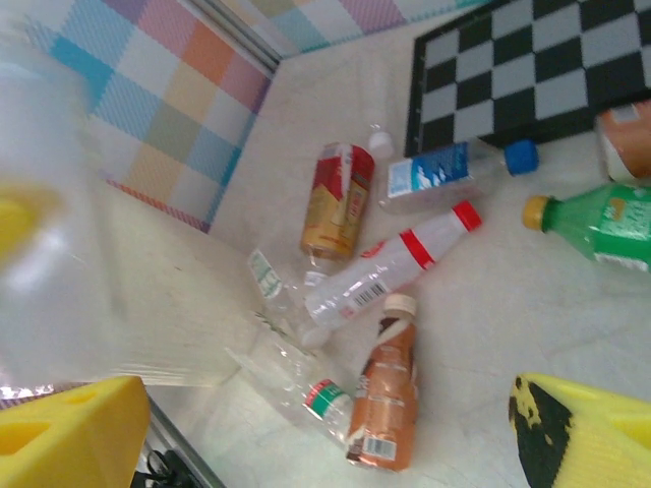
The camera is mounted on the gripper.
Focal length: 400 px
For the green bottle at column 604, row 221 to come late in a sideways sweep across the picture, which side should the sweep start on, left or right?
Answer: left
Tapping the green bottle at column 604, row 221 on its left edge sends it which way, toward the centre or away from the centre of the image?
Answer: away from the centre
